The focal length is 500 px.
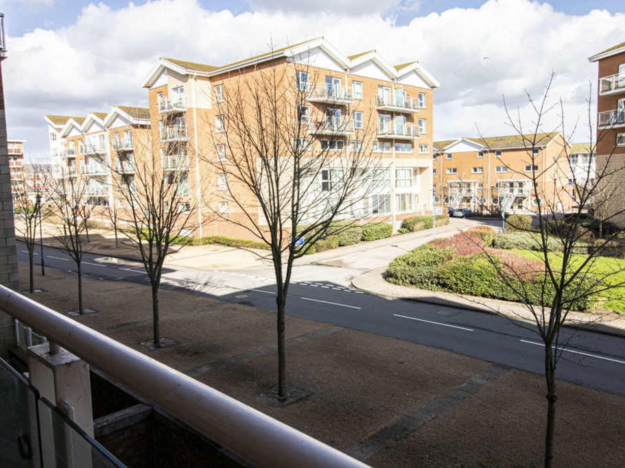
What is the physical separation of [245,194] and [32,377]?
32.9 metres

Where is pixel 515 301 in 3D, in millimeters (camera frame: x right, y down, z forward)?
(7634, 2550, 18812)

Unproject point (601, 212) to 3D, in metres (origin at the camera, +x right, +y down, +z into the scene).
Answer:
(15.25, -1.16, 26.42)

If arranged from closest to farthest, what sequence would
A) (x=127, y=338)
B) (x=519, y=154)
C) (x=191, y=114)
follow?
(x=127, y=338), (x=191, y=114), (x=519, y=154)

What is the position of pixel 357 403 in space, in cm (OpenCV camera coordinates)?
(89, 340, 1001)

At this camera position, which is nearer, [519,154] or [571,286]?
[571,286]

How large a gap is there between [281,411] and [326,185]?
28.2 metres

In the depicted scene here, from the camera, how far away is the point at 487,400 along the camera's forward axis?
1024cm

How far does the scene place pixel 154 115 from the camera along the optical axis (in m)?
41.1

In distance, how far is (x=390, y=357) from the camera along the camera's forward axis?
1289cm

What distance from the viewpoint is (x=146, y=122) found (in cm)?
4344

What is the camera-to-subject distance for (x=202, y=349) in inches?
536

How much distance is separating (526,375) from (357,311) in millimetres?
7247

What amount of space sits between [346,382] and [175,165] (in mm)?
15623

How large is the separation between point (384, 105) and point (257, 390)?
1339 inches

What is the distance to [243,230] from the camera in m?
36.4

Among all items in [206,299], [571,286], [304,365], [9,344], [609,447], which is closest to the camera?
[9,344]

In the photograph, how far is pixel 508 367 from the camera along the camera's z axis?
1222 centimetres

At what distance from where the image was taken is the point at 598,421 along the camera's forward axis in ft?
30.7

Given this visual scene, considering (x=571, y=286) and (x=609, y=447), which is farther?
(x=571, y=286)

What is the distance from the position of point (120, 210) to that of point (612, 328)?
44.9m

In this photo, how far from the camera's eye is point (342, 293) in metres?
21.2

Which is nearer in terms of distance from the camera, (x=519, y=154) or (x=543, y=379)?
(x=543, y=379)
